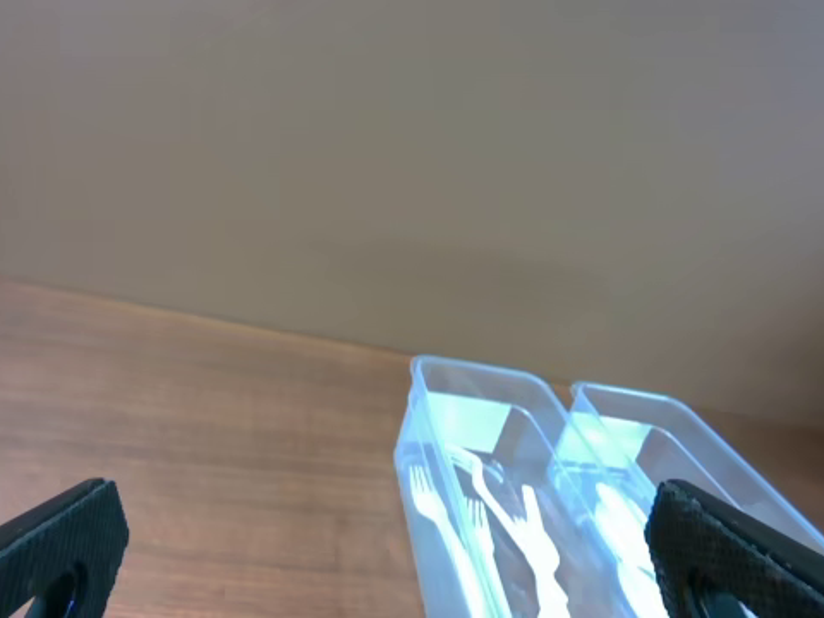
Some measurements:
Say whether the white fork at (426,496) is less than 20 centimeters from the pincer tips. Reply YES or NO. NO
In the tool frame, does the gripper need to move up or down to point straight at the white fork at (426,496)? down
